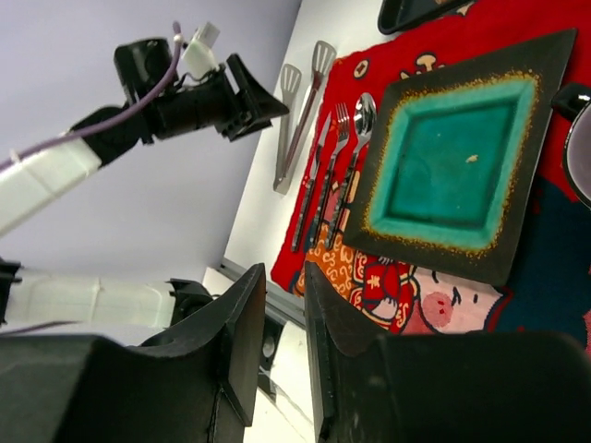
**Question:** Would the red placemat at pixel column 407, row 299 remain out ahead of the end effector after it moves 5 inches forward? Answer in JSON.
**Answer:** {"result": false}

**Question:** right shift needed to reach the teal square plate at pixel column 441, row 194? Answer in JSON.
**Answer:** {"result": true}

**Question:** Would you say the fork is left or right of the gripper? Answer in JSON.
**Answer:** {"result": "right"}

